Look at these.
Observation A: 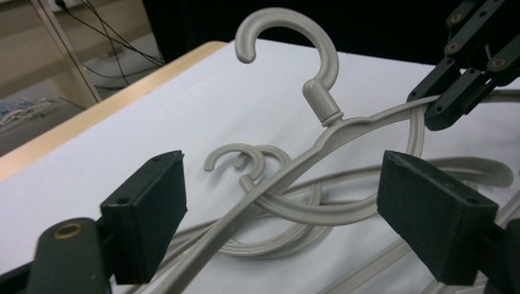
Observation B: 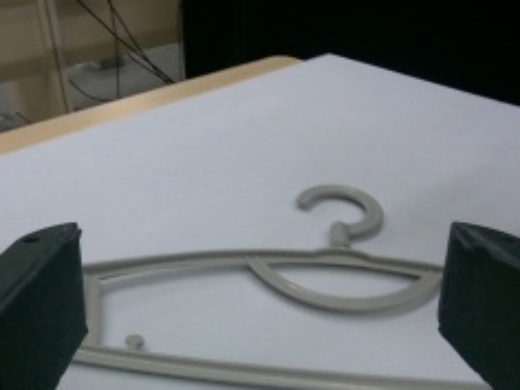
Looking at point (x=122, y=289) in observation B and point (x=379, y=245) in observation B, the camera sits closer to point (x=122, y=289) in observation B.
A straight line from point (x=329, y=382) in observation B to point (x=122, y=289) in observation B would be 135 mm long.
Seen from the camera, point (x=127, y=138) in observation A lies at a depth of 363 mm.
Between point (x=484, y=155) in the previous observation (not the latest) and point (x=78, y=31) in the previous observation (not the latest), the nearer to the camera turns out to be point (x=484, y=155) in the previous observation (not the latest).
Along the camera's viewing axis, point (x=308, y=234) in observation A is 232 mm out.
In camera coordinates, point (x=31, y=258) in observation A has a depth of 240 mm.
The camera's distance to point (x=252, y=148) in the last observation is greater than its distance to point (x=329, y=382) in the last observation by 218 mm.
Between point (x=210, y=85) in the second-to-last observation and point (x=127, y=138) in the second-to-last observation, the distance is 161 mm.
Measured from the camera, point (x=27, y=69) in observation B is 1553 mm away.
